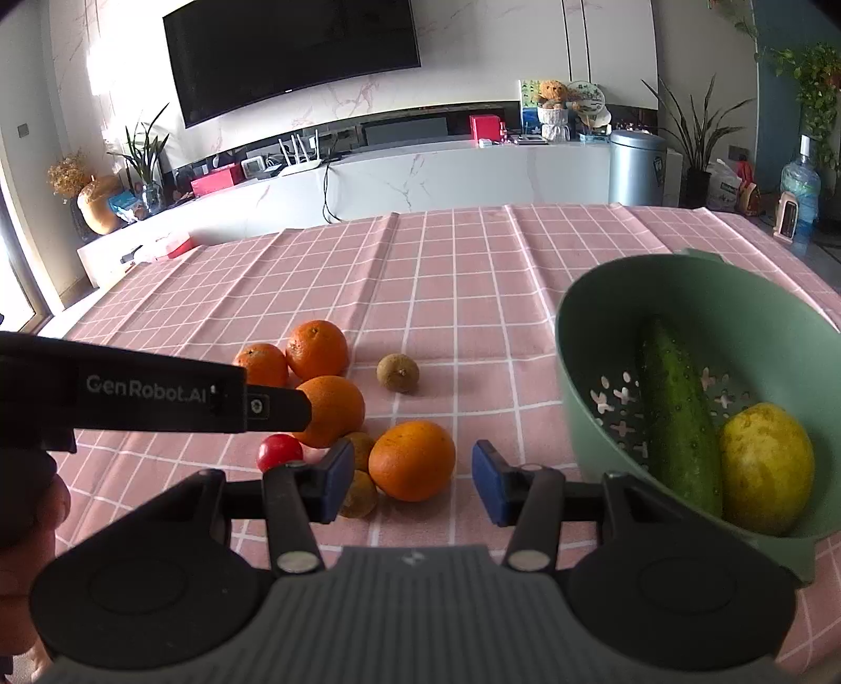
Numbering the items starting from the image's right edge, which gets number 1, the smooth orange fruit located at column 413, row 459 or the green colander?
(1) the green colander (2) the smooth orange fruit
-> 1
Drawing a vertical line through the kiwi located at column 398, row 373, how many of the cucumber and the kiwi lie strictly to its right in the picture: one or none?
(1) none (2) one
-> 2
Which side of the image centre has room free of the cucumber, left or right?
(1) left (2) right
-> 1
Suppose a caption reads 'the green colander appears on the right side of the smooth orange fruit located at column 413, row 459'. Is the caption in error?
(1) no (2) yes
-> 1
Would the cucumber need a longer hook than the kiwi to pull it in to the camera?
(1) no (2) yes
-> 1
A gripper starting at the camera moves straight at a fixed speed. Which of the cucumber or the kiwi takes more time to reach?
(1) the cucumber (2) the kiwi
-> 2
